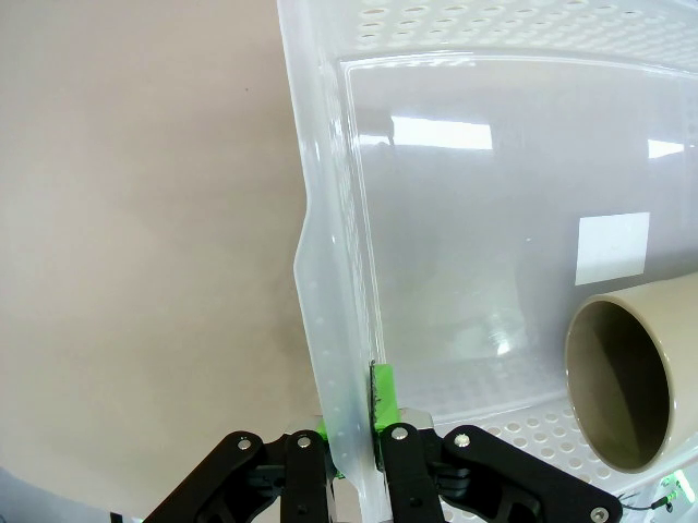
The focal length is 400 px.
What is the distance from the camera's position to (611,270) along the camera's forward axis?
0.180 metres

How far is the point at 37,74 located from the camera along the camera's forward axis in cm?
16.1

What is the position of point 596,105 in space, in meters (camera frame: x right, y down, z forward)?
(0.120, -0.078, 0.153)

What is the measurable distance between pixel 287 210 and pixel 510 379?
151mm

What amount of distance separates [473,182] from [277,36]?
0.112 meters

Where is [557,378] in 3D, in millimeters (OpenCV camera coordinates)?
(122, 66, 201)

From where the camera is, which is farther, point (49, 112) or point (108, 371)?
point (108, 371)

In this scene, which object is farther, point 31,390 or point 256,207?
point 31,390

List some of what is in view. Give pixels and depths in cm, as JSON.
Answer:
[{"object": "white label", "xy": [611, 247], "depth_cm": 17.6}]

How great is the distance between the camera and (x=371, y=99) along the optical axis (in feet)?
0.512

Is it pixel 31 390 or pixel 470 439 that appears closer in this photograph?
pixel 470 439

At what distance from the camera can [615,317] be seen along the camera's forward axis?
6.77 inches

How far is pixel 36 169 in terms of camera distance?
179 millimetres

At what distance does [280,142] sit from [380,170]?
1.90 inches

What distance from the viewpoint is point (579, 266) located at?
179 millimetres

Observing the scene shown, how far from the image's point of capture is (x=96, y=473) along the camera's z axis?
0.261m

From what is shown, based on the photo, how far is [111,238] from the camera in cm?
19.1

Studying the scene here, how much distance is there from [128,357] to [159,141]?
13.4 centimetres
